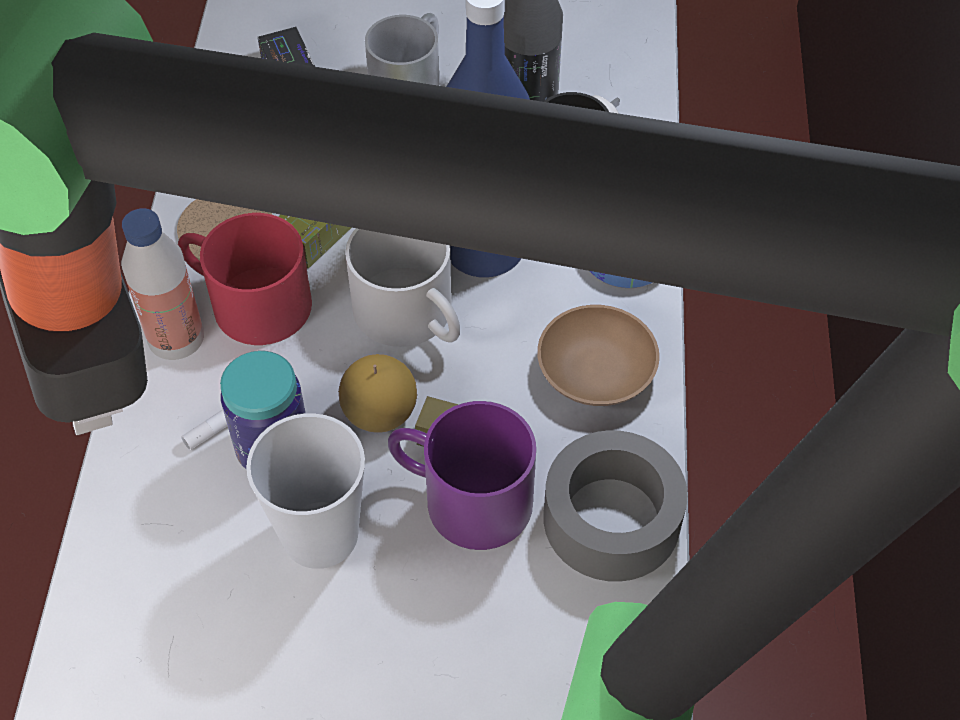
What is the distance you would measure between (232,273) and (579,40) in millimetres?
467

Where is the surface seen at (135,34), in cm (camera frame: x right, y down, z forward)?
(-14.1, -13.4, 56.7)

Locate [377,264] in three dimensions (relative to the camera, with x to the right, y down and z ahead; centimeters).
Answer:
(-9.5, -8.8, 127.4)

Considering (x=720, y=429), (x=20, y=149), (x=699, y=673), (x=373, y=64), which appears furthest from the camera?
(x=720, y=429)

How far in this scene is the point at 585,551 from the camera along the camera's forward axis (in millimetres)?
1080

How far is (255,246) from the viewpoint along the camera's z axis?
1264 mm

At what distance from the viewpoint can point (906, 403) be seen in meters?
0.52

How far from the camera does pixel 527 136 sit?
490 mm

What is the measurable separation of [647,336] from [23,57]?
76.8 centimetres

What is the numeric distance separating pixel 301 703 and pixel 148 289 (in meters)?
0.36

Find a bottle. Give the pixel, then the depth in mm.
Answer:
(160,287), 1151 mm

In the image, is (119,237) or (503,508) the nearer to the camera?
(503,508)

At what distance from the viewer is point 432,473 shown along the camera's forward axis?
3.494 ft

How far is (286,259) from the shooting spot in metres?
1.27

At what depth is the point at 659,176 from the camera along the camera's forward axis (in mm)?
477

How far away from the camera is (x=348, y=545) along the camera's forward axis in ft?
3.62

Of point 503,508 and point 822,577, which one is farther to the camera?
point 503,508

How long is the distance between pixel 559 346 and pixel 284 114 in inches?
29.13
